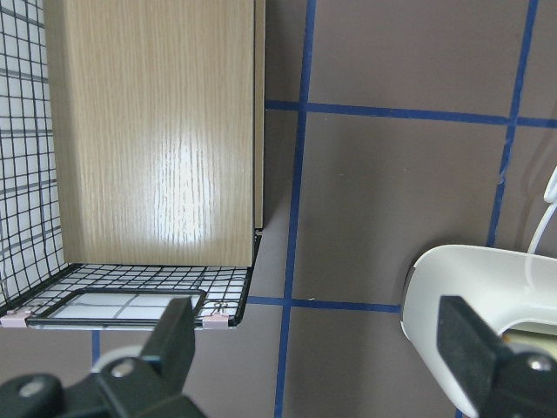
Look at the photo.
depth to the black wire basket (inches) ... 15.3
